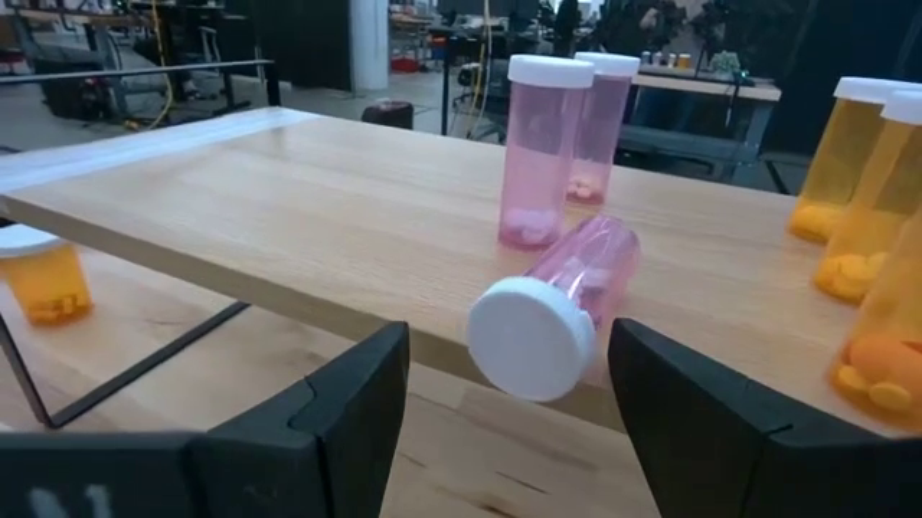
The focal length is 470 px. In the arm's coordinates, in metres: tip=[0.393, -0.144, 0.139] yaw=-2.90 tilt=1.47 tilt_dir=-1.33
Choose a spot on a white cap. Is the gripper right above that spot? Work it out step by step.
White cap: at (529, 325)
Spot straight below the gripper: (511, 360)
Gap right in the image ≈ 0.002 m
Gap up in the image ≈ -0.014 m (measured in the arm's xy plane; from this camera angle, the point appears above the landing spot)
Image right, in the arm's axes = (cos(yaw), sin(yaw)) = (cos(-2.90), sin(-2.90)) = (-0.971, -0.239)
Image up, in the arm's axes = (-sin(yaw), cos(yaw)) = (0.239, -0.971)
Move = gap right × image right + gap up × image up = 0.002 × (-0.971, -0.239) + (-0.014) × (0.239, -0.971) = (-0.005, 0.013) m
Target = tip + move = (0.393, -0.144) + (-0.005, 0.013) = (0.388, -0.131) m
Length of the move = √((-0.005)² + 0.013²) = 0.014 m
Lined up (within 0.02 m)? 0.014 < 0.02, so yes
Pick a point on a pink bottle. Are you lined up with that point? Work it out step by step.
Pink bottle: at (552, 79)
Spot straight below the gripper: (511, 360)
Gap right in the image ≈ 0.015 m
Gap up in the image ≈ 0.059 m
Image right, in the arm's axes = (cos(yaw), sin(yaw)) = (cos(-2.90), sin(-2.90)) = (-0.971, -0.239)
Image up, in the arm's axes = (-sin(yaw), cos(yaw)) = (0.239, -0.971)
Move = gap right × image right + gap up × image up = 0.015 × (-0.971, -0.239) + 0.059 × (0.239, -0.971) = (0.000, -0.061) m
Target = tip + move = (0.393, -0.144) + (0.000, -0.061) = (0.393, -0.205) m
Length of the move = √(0.000² + (-0.061)²) = 0.061 m
Lined up (within 0.02 m)? 0.061 ≥ 0.02, so no
